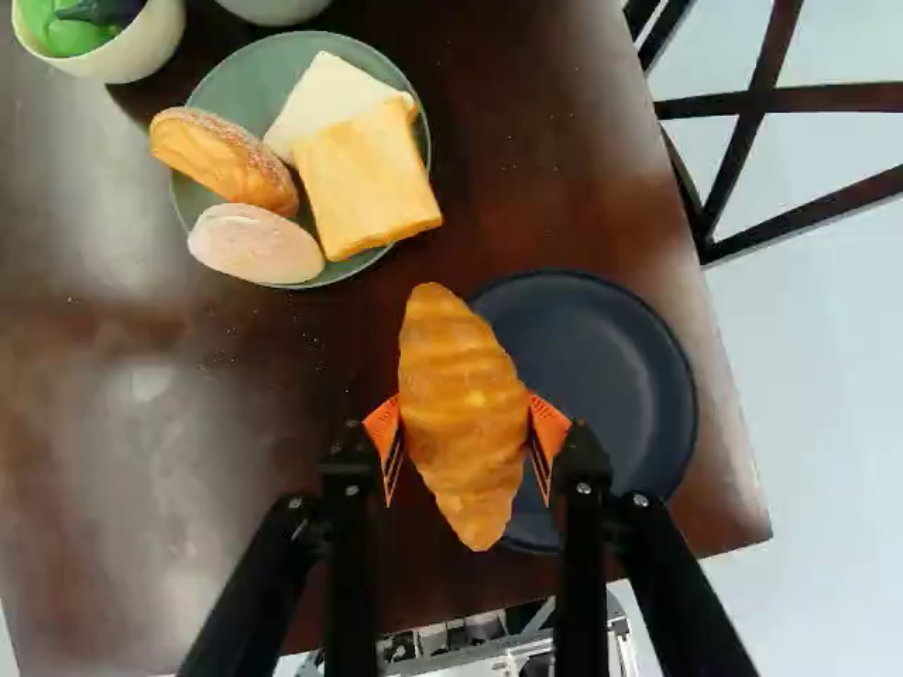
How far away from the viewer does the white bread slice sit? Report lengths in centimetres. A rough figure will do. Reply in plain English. Roughly 31 centimeters from the viewpoint.
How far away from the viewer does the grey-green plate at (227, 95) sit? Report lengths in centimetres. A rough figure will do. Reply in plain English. Roughly 33 centimeters from the viewpoint.
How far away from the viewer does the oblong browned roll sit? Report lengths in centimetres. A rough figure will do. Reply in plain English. Roughly 28 centimeters from the viewpoint.
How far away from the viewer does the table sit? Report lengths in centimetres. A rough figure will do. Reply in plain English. Roughly 33 centimeters from the viewpoint.
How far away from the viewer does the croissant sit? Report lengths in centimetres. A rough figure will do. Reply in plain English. Roughly 15 centimeters from the viewpoint.
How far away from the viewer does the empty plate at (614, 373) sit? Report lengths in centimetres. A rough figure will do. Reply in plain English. Roughly 32 centimeters from the viewpoint.
